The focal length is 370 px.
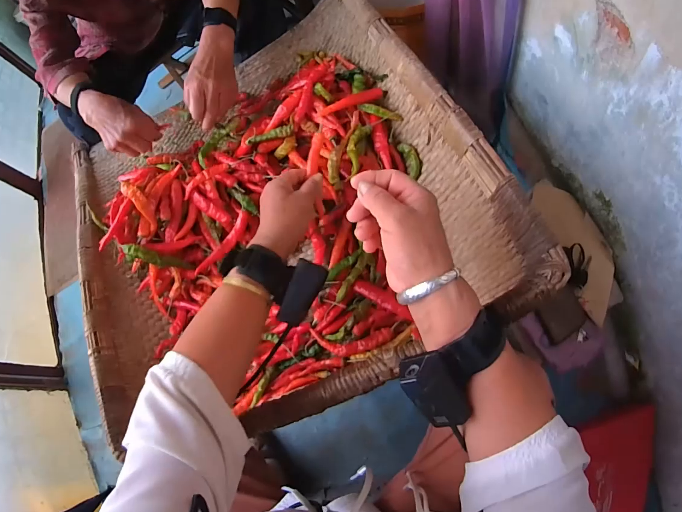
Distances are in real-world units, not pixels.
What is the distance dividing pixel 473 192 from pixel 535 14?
0.33 m

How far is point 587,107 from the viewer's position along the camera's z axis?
0.46 metres

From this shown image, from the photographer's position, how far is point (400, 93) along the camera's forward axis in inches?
19.08

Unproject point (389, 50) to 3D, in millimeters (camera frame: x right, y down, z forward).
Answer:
(80, -290, 472)

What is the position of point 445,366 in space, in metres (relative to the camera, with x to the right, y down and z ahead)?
(0.078, 0.080, 0.257)

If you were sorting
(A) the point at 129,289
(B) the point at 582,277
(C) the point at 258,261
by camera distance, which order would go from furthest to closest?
(B) the point at 582,277
(A) the point at 129,289
(C) the point at 258,261

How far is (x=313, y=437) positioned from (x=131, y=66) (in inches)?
37.59

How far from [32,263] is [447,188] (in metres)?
1.28

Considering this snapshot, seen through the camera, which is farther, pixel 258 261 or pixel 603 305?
pixel 603 305

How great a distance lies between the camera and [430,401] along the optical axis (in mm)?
248

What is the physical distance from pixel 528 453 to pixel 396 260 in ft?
0.63

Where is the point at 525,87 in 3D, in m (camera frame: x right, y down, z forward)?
(0.354, -0.295, 0.574)

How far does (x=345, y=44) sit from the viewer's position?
548 millimetres

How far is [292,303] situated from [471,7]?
0.55 m

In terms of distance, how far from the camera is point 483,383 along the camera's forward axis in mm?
260

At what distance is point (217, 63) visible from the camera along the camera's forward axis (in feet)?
1.58

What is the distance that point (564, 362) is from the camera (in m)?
0.54

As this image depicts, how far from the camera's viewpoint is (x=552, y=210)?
1.949ft

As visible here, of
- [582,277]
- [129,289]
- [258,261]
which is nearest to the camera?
[258,261]

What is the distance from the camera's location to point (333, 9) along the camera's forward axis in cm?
55.5

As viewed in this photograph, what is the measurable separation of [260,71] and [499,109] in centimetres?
47.5

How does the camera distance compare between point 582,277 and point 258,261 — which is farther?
point 582,277
